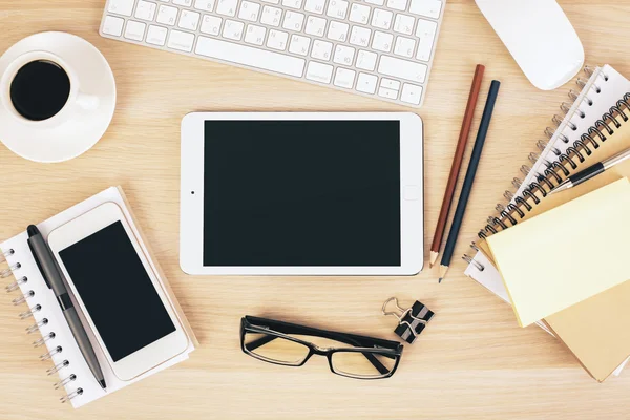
Let's figure out how wide the black pen at (62, 298) is. [inches]
=> 0.4 inches
Quick question, how long is the brown pencil at (456, 163)? [inches]
=> 6.8 inches
Find the bigger object: the black pen at (62, 298) or the black pencil at (470, 176).
=> the black pencil
Give me the range from the camera to the black pencil at (470, 176). [inches]
=> 30.0 inches
What is the longest dimension of the eyeglasses? [inches]
=> 5.2 inches
